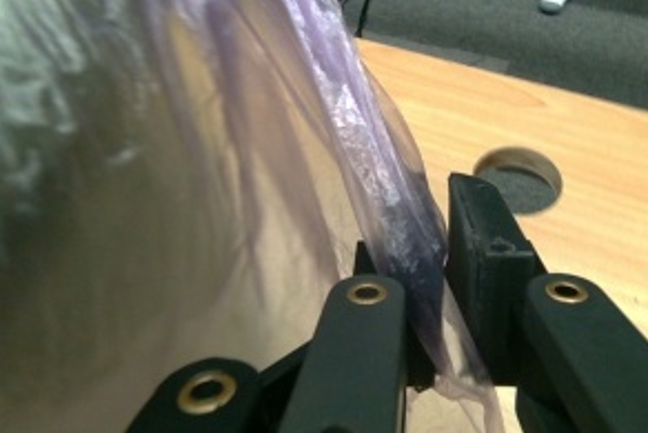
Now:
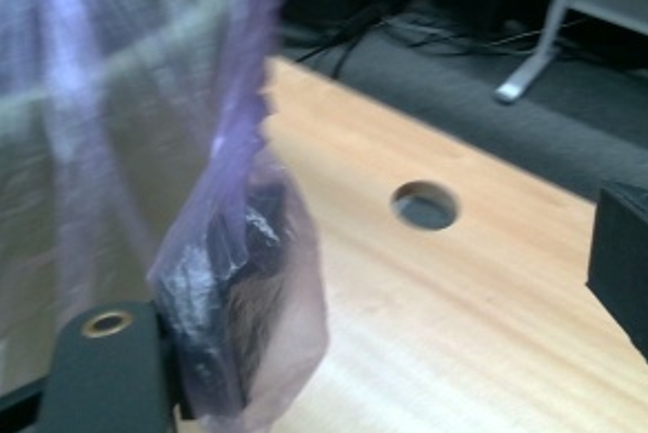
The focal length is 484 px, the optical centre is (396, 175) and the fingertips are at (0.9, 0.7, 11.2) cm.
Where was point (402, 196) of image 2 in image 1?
[482, 169]
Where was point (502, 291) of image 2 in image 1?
out of view
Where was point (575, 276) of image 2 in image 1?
out of view
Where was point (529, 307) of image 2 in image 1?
out of view
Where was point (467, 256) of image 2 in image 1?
[590, 241]
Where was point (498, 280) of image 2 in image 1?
[640, 269]
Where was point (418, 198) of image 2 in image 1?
[503, 168]
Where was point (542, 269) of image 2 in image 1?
out of view
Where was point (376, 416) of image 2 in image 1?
out of view
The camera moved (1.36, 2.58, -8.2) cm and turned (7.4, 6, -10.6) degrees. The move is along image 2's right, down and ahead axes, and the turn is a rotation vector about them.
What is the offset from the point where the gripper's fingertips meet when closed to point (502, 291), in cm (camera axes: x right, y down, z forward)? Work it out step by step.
Match in image 1: out of view, so can't triangulate
Estimated depth ≈ 31.2 cm
Right of the camera = (x - centre x) * depth / focal length = (502 - 396) * 31.2 / 484 = 6.8 cm
Down from the camera = (y - centre y) * depth / focal length = (291 - 175) * 31.2 / 484 = 7.5 cm
From the fingertips = (right, down, depth) - fingertips = (6.8, 7.5, 31.2) - (0.9, 0.7, 11.2) = (5.9, 6.8, 20.0) cm
Between the fingers? no
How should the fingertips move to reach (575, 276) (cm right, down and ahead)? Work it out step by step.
Match in image 1: out of view, so can't triangulate
Estimated depth ≈ 33.0 cm
Right of the camera = (x - centre x) * depth / focal length = (575 - 396) * 33.0 / 484 = 12.2 cm
Down from the camera = (y - centre y) * depth / focal length = (276 - 175) * 33.0 / 484 = 6.9 cm
From the fingertips = (right, down, depth) - fingertips = (12.2, 6.9, 33.0) - (0.9, 0.7, 11.2) = (11.3, 6.2, 21.8) cm
Between the fingers? no
